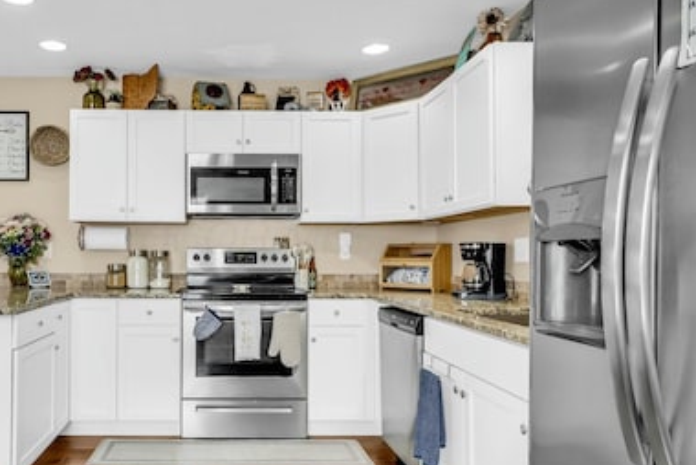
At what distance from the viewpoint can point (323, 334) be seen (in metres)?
3.57

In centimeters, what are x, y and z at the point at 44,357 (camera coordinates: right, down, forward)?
(-158, 66, 290)

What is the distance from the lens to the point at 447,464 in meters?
2.54

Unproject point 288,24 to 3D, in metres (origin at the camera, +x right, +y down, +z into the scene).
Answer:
(-0.34, -1.15, 3.29)

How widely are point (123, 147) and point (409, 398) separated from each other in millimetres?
2368

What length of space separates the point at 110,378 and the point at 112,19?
81.3 inches

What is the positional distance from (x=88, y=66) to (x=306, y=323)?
88.7 inches

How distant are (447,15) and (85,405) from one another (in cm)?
304

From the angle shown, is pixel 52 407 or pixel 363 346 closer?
pixel 52 407

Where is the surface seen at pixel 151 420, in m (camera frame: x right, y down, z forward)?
(-1.18, 1.13, 3.43)

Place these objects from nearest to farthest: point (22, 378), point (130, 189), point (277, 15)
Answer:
point (22, 378), point (277, 15), point (130, 189)

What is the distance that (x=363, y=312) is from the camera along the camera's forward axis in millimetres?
3597

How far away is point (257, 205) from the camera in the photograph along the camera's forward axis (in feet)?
12.8

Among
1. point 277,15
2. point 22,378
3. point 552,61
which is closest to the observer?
point 552,61

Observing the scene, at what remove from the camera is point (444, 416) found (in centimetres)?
256

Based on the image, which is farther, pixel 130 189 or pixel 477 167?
pixel 130 189

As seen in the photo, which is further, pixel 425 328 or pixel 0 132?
pixel 0 132

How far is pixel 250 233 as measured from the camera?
4.21m

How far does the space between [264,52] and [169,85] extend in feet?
2.91

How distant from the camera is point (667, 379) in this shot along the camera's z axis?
1.00 meters

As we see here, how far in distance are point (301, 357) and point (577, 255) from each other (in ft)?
7.85

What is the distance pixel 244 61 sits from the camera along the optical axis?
12.7 feet

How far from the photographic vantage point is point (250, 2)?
2.98m
